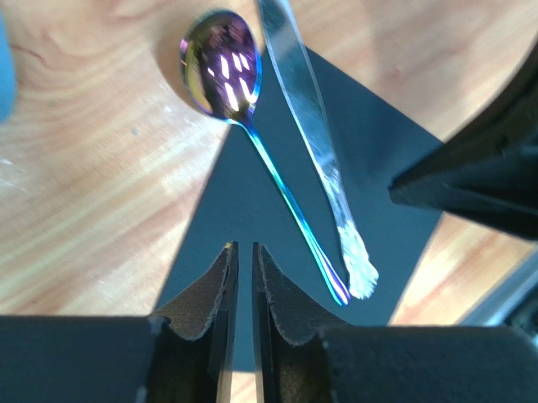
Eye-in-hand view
Gripper needs to go left or right to reach the knife?
Hmm, right.
Before grasping the spoon, should you move the gripper right? Reply YES or NO.
NO
After going 5 cm forward, am I still short of the knife? Reply YES or NO.
YES
